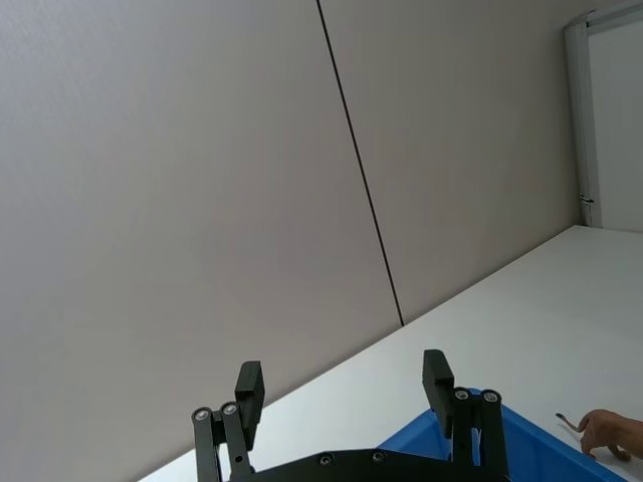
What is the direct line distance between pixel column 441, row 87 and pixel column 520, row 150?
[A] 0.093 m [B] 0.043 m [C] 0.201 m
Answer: C
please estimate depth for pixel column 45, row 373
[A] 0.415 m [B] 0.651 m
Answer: A
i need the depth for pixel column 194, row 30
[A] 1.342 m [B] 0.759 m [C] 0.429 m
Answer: C
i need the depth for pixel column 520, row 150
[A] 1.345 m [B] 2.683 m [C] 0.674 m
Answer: C
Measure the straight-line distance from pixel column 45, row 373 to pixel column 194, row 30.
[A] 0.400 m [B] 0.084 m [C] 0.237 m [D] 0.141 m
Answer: A
